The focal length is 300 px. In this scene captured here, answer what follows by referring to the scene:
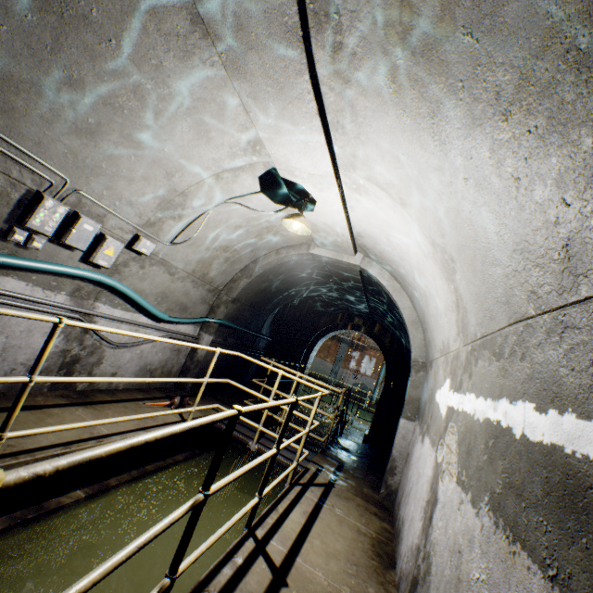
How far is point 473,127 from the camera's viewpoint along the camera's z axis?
5.25ft

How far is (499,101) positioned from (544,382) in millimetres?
1257

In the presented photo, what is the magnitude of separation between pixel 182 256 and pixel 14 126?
8.67ft

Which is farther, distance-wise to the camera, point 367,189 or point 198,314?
point 198,314

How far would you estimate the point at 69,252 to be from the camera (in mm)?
3625

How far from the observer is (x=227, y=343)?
7.44 m

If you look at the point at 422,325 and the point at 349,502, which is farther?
the point at 422,325

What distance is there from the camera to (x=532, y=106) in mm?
1197

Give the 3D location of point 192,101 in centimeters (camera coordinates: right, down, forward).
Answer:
(-108, -203, 308)

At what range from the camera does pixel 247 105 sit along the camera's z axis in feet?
9.62

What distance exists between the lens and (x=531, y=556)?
3.41 feet

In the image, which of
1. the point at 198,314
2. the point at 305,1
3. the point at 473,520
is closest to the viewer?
the point at 473,520

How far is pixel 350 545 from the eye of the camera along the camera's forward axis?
3.12m

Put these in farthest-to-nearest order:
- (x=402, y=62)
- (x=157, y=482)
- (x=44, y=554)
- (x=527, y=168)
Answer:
(x=157, y=482)
(x=44, y=554)
(x=402, y=62)
(x=527, y=168)

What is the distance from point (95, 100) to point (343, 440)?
7.65 metres

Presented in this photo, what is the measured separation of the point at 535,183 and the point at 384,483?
489 centimetres

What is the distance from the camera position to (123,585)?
2.86 meters

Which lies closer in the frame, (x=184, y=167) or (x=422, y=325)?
(x=184, y=167)

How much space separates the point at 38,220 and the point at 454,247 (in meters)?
4.07

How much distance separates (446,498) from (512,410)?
1.12 meters

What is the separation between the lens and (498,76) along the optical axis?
1311 millimetres

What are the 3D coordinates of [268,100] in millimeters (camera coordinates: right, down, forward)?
(-264, -1833, 2773)

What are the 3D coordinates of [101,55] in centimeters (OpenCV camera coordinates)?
(-168, -208, 256)
